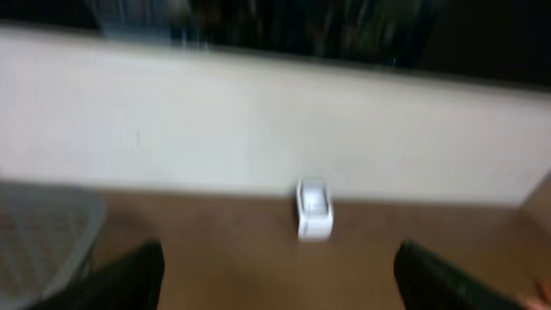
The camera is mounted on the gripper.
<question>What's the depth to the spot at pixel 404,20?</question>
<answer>approx. 0.641 m</answer>
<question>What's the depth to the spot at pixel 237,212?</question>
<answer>approx. 0.761 m</answer>
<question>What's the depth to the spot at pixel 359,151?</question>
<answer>approx. 0.778 m</answer>
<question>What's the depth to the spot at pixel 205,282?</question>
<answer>approx. 0.588 m</answer>
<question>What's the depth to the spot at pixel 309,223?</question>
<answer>approx. 0.687 m</answer>
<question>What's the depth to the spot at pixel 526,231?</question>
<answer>approx. 0.887 m</answer>
